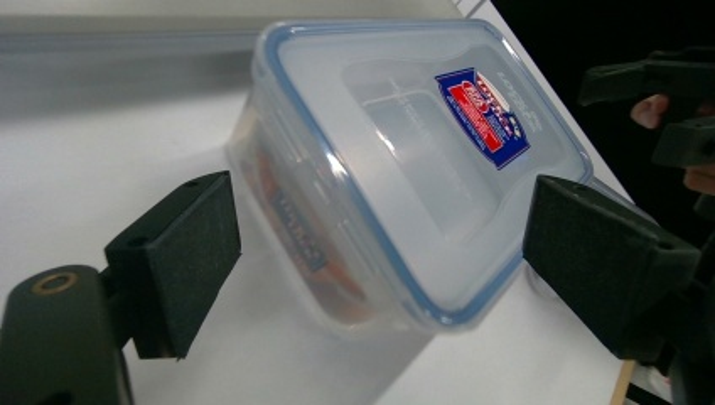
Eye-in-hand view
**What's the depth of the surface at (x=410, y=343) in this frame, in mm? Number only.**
184

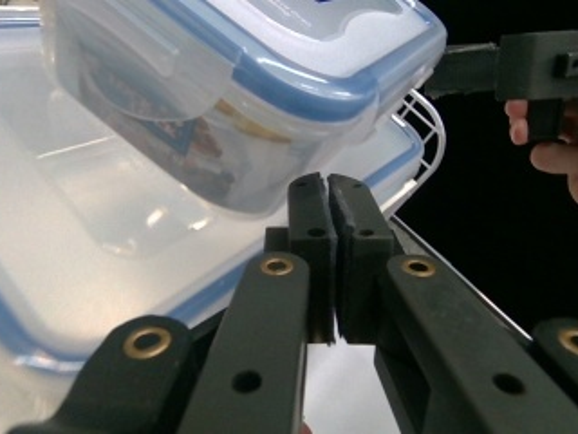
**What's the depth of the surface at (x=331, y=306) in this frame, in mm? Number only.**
86

